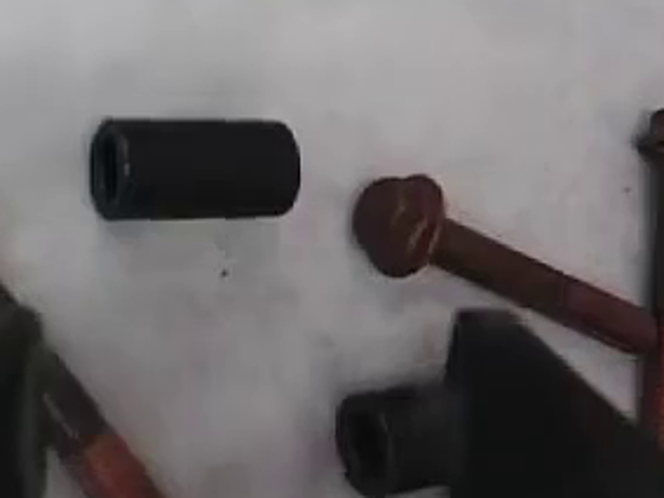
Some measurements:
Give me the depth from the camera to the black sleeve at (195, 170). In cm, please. About 19.7 cm.
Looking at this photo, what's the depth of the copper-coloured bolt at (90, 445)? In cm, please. 18.7 cm from the camera.
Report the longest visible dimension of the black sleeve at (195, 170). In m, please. It's about 0.037 m long.
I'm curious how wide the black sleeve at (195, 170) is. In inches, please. Somewhere near 0.7 in.
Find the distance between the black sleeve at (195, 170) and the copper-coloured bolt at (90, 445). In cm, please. The distance is about 4.8 cm.
